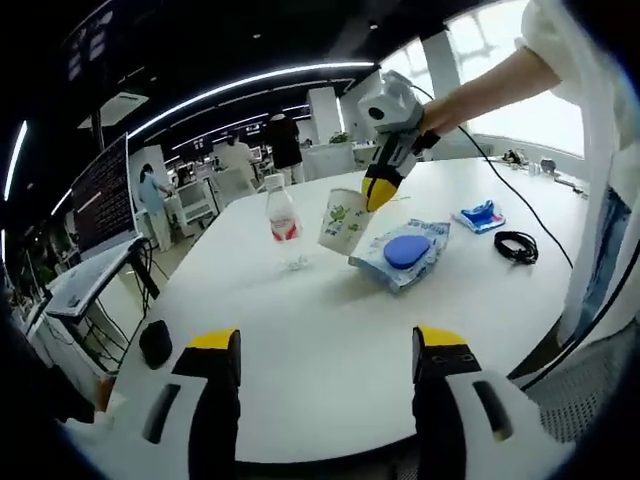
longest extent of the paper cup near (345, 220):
8.8 cm
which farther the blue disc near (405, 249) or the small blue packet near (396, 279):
the blue disc
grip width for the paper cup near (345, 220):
5.9 cm
